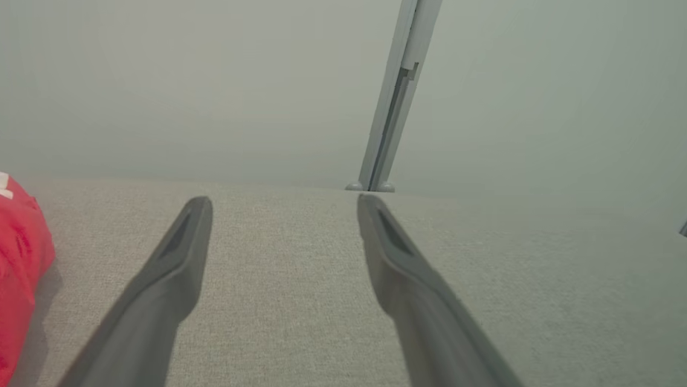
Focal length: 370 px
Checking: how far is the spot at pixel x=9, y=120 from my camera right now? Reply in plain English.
The spot at pixel x=9, y=120 lies at roughly 50.6 centimetres from the camera.
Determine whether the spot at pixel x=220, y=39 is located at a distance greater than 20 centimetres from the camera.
Yes.
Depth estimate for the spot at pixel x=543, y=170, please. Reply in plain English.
The z-distance from the camera to the spot at pixel x=543, y=170 is 88.2 centimetres.
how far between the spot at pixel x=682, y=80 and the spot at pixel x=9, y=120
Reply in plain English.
The 3D distance between the spot at pixel x=682, y=80 and the spot at pixel x=9, y=120 comes to 131.2 centimetres.
